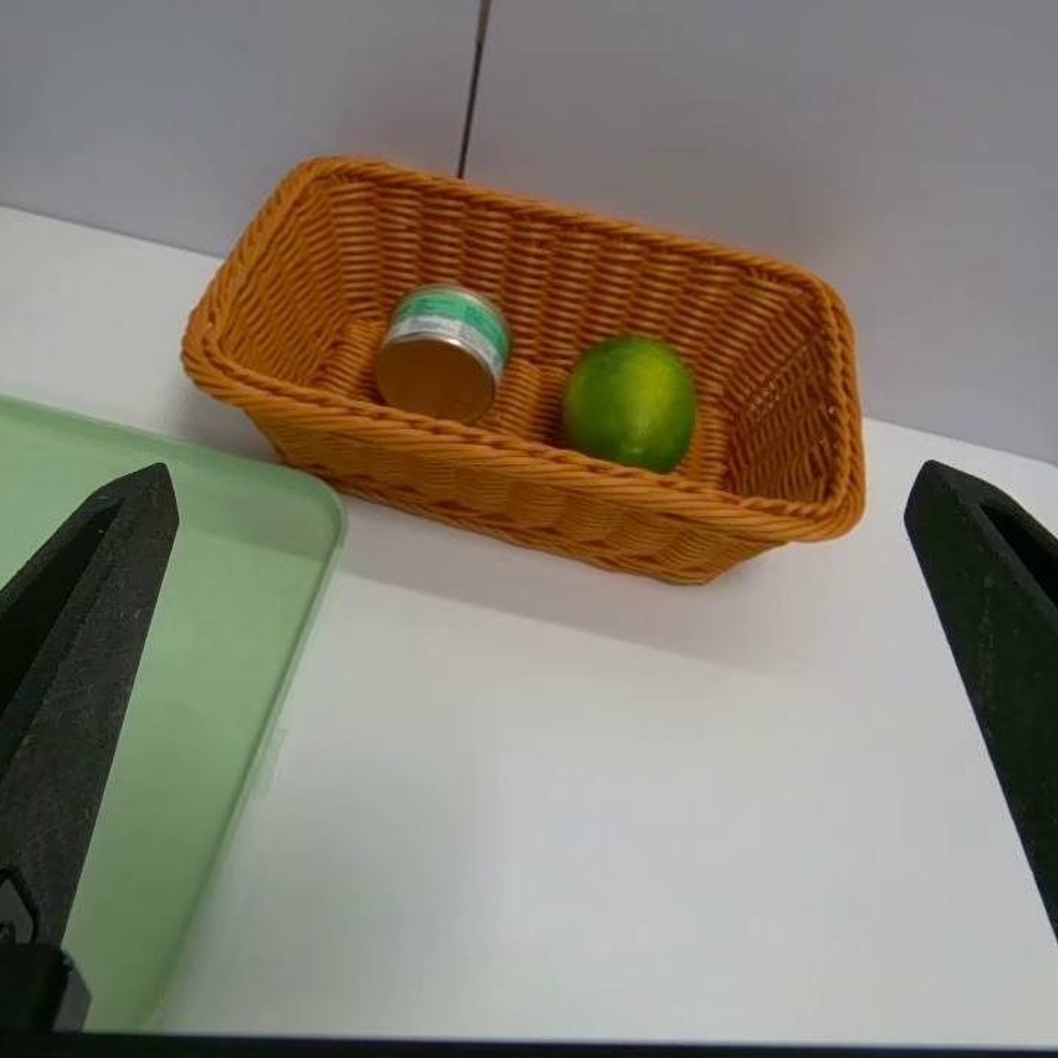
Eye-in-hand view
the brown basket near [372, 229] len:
29.7 cm
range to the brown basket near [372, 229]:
52.2 cm
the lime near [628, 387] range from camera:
45.3 cm
